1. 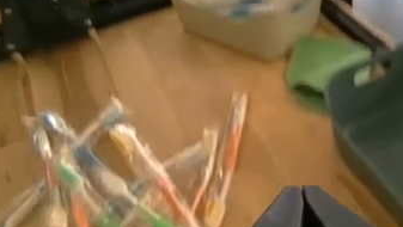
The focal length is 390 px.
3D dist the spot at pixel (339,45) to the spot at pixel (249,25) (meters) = 0.116
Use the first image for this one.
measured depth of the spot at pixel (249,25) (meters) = 0.470
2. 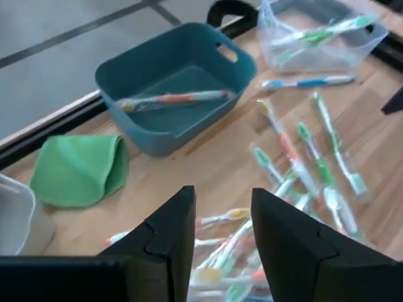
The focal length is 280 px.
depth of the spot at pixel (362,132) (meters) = 0.458
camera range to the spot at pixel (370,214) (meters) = 0.381
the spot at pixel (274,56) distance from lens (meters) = 0.509
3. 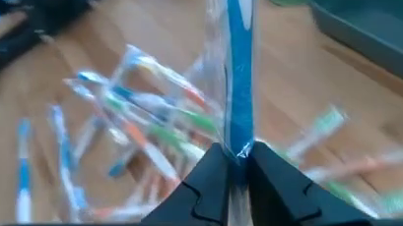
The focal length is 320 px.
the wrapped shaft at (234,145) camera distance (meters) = 0.094
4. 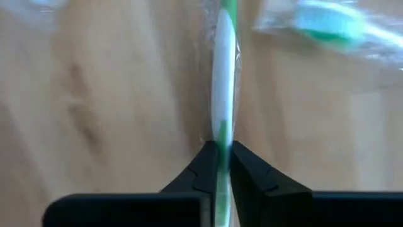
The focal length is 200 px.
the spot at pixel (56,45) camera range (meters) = 0.099
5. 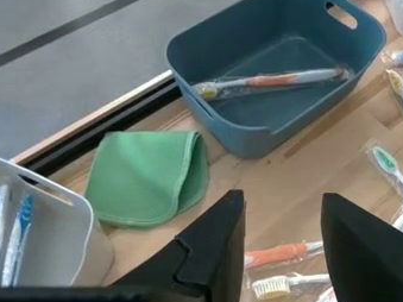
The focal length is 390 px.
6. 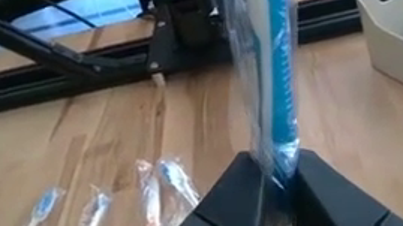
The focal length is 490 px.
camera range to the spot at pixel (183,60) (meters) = 0.567
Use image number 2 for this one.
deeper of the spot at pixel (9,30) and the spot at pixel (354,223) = spot at pixel (9,30)
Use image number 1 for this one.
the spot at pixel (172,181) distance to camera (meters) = 0.378
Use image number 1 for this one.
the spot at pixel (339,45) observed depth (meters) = 0.471
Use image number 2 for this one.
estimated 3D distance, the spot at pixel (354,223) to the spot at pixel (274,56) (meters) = 0.309
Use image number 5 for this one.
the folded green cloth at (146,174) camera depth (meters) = 0.380
